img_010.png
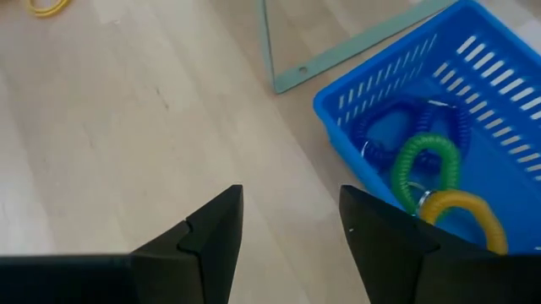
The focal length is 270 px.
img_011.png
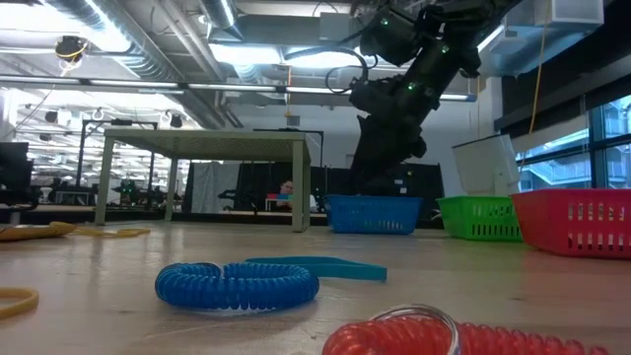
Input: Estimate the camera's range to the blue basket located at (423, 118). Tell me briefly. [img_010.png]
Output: 178 mm from the camera.
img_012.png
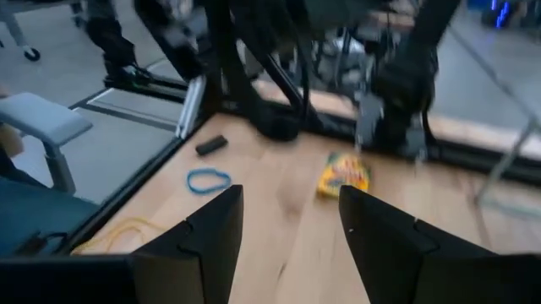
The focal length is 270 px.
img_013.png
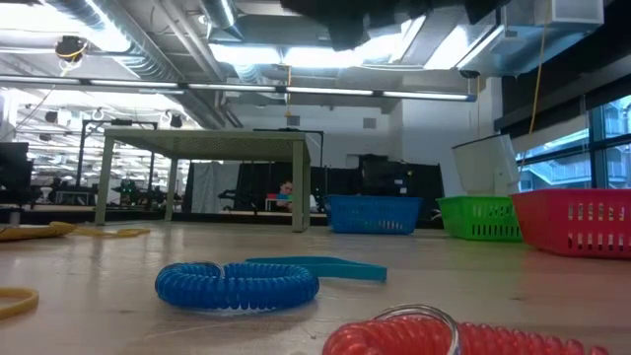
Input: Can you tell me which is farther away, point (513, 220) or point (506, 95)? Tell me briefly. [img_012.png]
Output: Point (506, 95), by depth.
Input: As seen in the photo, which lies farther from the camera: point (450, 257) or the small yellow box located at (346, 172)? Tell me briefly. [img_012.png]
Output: The small yellow box located at (346, 172), by depth.
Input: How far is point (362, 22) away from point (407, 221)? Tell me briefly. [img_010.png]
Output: Best guess: 198 mm.
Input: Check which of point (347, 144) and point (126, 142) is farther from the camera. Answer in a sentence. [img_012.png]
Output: That's point (126, 142).
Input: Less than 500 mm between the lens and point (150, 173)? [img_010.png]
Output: Yes
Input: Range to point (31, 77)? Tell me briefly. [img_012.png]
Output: 2409 mm.
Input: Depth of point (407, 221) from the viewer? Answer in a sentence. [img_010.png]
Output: It's roughly 75 mm from the lens.
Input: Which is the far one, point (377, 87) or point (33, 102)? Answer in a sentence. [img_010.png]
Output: It's point (33, 102).
